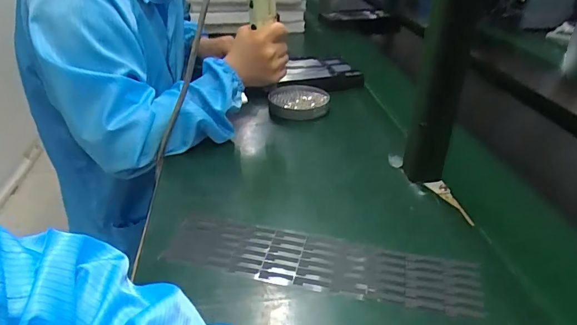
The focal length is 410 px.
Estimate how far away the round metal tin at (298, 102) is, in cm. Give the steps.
Opposite edges: (268, 102), (329, 102)
Physical span ≈ 12.2 cm
Apparent span = 329 - 268 = 61 px
Depth = focal length * physical span / apparent span = 410 * 12.2 / 61 = 82.0 cm
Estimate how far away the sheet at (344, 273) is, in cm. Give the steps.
Opposite edges: (174, 238), (483, 292)
Physical span ≈ 34.3 cm
Apparent span = sqrt((483 - 174)^2 + (292 - 238)^2) = 314 px
Depth = focal length * physical span / apparent span = 410 * 34.3 / 314 = 44.8 cm
